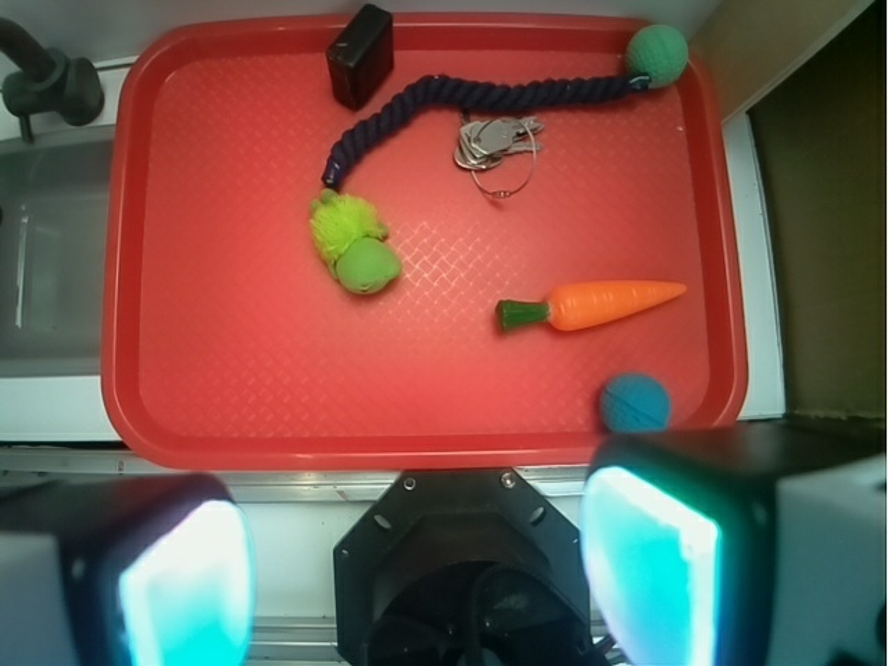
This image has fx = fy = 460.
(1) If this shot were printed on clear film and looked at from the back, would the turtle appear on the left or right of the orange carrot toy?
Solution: right
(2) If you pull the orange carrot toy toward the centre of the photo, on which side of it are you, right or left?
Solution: left
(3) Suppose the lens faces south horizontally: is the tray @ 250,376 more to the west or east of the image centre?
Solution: east
